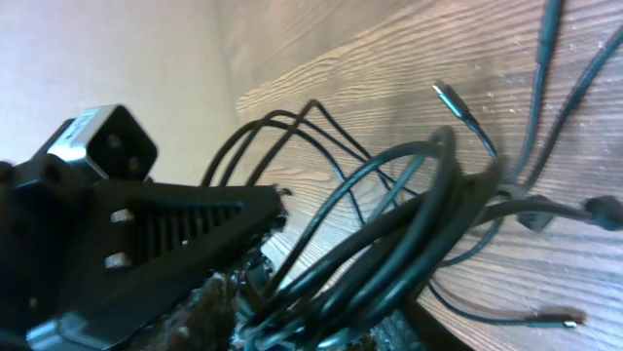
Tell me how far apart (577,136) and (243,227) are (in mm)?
200

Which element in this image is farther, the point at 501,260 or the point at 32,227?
the point at 501,260

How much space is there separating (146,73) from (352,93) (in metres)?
0.614

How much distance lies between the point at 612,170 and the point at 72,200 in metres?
0.267

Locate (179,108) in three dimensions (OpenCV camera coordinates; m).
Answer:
(-0.331, -0.166, 0.806)

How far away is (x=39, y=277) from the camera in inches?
4.27

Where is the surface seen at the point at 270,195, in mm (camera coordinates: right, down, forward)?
(-17, 9, 137)

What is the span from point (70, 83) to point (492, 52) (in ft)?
2.714

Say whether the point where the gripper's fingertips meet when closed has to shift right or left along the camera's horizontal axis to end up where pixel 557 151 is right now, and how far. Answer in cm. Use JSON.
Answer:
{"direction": "right", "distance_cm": 15.6}

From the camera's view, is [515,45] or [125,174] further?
[515,45]

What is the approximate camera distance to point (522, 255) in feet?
0.753

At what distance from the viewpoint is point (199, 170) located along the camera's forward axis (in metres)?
0.837

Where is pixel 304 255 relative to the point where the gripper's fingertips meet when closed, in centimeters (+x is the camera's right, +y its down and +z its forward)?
(-0.9, 12.6, 52.4)

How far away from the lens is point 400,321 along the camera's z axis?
0.071 meters

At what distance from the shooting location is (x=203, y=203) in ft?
0.442

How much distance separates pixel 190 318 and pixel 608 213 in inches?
8.96

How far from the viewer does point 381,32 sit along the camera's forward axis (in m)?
0.312

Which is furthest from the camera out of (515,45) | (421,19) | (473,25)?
(421,19)

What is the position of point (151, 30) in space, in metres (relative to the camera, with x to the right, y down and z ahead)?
(-0.384, -0.348, 0.763)

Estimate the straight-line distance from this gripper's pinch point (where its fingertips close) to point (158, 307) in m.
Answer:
0.058

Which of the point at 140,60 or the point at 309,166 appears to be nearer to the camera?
the point at 309,166

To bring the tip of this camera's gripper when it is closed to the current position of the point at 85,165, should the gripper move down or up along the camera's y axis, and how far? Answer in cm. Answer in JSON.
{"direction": "up", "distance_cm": 3.9}

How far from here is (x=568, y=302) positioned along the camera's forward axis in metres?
0.208

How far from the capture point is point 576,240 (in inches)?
7.74

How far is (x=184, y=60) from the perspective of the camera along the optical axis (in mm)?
802

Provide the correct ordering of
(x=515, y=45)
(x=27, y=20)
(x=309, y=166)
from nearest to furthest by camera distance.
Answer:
(x=515, y=45) < (x=309, y=166) < (x=27, y=20)

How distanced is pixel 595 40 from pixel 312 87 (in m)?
0.327
